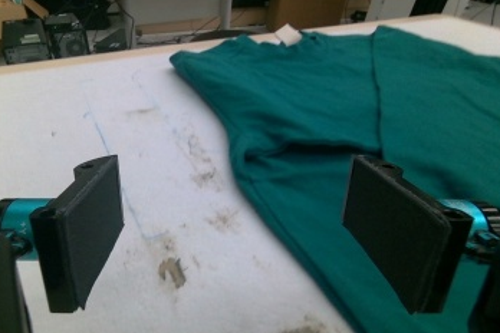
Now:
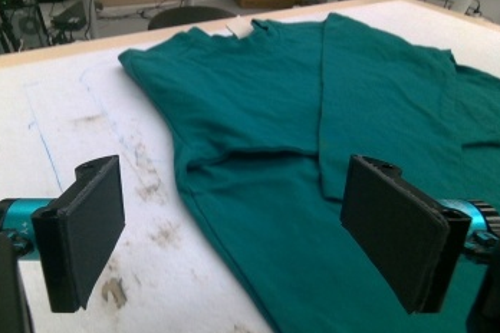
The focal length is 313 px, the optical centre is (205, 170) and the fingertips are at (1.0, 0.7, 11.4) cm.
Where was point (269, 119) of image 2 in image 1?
[325, 117]
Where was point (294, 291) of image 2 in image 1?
[370, 284]
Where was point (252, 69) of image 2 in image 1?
[302, 74]
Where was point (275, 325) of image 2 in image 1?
[352, 318]
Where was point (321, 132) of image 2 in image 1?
[382, 131]
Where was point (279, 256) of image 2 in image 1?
[349, 247]
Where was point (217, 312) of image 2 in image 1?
[284, 300]
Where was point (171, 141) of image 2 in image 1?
[225, 133]
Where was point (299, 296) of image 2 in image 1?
[377, 290]
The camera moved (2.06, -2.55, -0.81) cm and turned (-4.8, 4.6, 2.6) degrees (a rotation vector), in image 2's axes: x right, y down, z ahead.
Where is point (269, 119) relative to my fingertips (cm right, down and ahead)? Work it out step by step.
Match in image 1: (325, 117)
Lens distortion: small
Corrected for the turn = (325, 117) rotated by (4.8, -4.6, -2.6) degrees = (296, 87)
Parallax in y = 87 − 119 = -32 px
Pixels from centre = 87 − 170 = -83 px
Depth = (focal length × move down − pixels from centre × move ahead) / parallax = (313 × (-2.55) − (-83) × (-0.81)) / (-32) = (-798.15 − 67.23) / (-32) = -865.38 / (-32) = 27.0 cm
Right of the camera = (x − centre x) × depth / focal length = (269 − 205) × 27.0 / 313 = 5.5 cm
Down from the camera = (y − centre y) × depth / focal length = (119 − 170) × 27.0 / 313 = -4.4 cm
Offset = (right, down, depth) − fingertips = (5.5, -4.4, 27.0) − (1.0, 0.7, 11.4) = (4.5, -5.1, 15.6) cm
Would closing now pinch that exact spot? no
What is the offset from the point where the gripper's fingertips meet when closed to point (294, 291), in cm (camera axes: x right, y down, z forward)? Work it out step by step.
Match in image 1: (370, 284)
Lens distortion: small
Corrected for the turn = (370, 284) rotated by (4.8, -4.6, -2.6) degrees = (340, 245)
Parallax in x = 340 − 294 = 46 px
Pixels from centre = 340 − 205 = 135 px
Depth = (focal length × move right − pixels from centre × move ahead) / parallax = (313 × 2.06 − 135 × (-0.81)) / 46 = (644.78 − (-109.35)) / 46 = 754.13 / 46 = 16.4 cm
Right of the camera = (x − centre x) × depth / focal length = (294 − 205) × 16.4 / 313 = 4.7 cm
Down from the camera = (y − centre y) × depth / focal length = (291 − 170) × 16.4 / 313 = 6.3 cm
Offset = (right, down, depth) − fingertips = (4.7, 6.3, 16.4) − (1.0, 0.7, 11.4) = (3.7, 5.6, 5.0) cm
Would closing now pinch that exact spot? no
